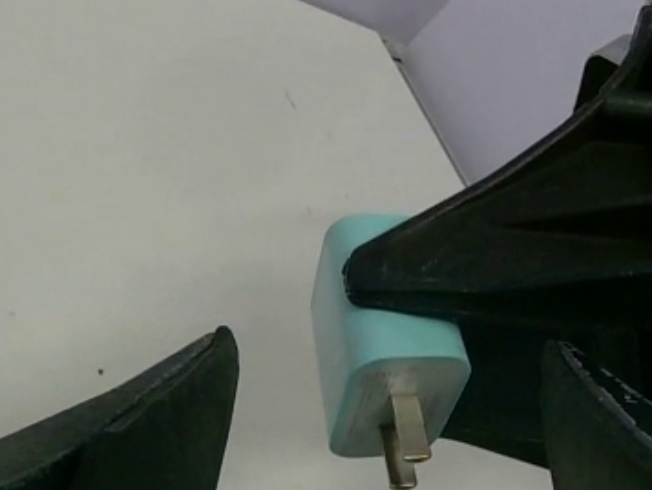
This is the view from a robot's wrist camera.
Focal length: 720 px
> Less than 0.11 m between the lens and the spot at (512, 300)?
No.
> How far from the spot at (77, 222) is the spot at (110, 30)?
0.194 m.
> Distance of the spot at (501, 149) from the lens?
0.887 m.
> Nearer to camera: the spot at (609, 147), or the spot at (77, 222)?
The spot at (609, 147).
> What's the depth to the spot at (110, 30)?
0.566 m.
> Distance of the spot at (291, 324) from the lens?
0.510 m.
